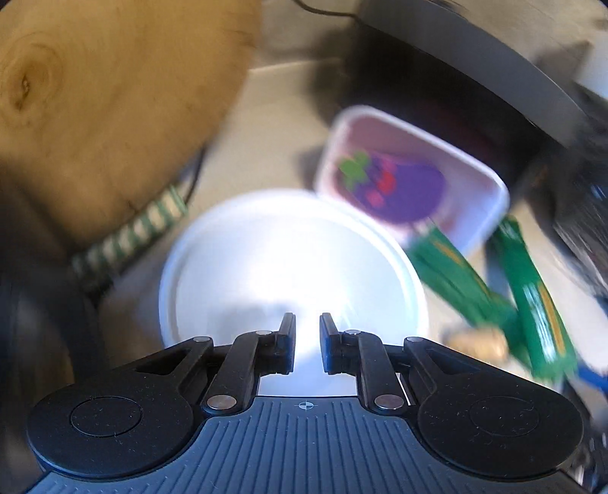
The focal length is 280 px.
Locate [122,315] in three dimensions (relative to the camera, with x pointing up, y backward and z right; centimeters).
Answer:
(-5.3, -19.1, -14.9)

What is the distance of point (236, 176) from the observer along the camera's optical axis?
299 millimetres

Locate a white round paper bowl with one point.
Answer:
(292, 262)

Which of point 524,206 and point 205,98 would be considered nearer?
point 205,98

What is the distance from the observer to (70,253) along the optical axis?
180 millimetres

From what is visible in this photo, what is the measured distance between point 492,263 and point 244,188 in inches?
12.41

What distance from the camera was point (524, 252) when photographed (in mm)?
259

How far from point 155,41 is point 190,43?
0.091ft

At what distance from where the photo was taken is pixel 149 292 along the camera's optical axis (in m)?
0.21

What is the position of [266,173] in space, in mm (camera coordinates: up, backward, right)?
(87, -309, -44)

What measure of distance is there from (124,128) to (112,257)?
0.11 metres

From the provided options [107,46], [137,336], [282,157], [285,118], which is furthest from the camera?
[285,118]

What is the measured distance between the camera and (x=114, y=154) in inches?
6.76

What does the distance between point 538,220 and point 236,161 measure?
1.740 ft

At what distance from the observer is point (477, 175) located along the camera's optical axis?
217mm

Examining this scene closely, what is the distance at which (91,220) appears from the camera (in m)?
0.18

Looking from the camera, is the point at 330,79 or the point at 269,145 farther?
the point at 330,79

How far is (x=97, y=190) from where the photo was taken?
0.18 m
